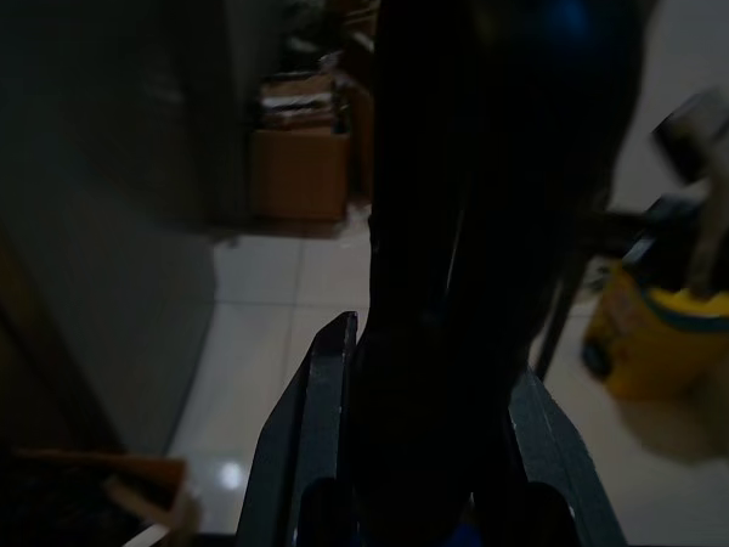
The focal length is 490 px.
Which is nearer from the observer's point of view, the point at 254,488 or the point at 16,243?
the point at 254,488

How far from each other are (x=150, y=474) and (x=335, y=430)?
33.12 inches

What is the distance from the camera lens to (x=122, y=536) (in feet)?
2.311

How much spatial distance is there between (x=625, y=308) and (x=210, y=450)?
0.878m

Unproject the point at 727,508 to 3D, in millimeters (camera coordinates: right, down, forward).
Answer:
(668, 433, 890)

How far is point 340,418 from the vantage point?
7.0 cm

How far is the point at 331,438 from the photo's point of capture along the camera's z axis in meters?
0.068

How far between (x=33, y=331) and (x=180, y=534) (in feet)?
1.279

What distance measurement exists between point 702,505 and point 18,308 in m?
1.137

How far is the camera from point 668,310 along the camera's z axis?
0.885 m

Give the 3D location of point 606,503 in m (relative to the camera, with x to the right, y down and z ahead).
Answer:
(0.032, 0.030, 0.063)

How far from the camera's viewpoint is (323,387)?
7.6cm

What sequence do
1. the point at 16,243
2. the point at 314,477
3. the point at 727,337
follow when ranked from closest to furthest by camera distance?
the point at 314,477
the point at 16,243
the point at 727,337

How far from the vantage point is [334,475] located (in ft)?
0.208

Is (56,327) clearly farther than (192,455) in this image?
No

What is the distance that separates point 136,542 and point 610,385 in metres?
0.954

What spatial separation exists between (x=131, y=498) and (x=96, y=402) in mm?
185

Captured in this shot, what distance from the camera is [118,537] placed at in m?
0.700

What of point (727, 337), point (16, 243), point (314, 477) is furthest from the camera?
point (727, 337)

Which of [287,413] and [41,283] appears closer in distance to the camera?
[287,413]

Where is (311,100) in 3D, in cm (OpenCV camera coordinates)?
(-14.1, -45.5, 128.1)

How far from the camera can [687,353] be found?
0.942m

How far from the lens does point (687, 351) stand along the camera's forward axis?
3.091ft
